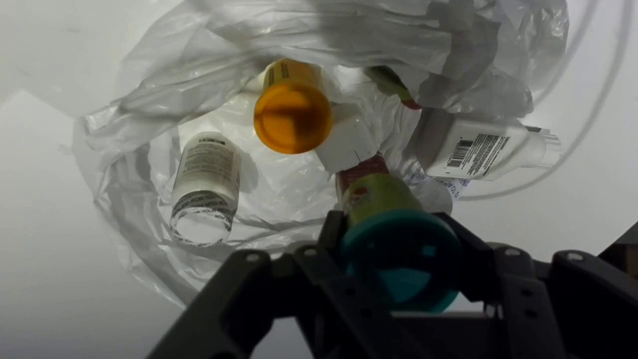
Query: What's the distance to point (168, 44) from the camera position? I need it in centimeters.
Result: It's 21.5 centimeters away.
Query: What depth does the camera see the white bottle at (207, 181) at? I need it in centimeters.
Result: It's 24.7 centimeters away.
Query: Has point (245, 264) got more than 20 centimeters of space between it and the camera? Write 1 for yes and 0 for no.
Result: 0
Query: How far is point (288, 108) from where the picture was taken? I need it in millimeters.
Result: Estimated at 228 millimeters.
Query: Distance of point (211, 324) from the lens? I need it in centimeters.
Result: Depth: 9.0 centimeters.
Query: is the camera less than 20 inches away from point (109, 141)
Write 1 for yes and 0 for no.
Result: 1
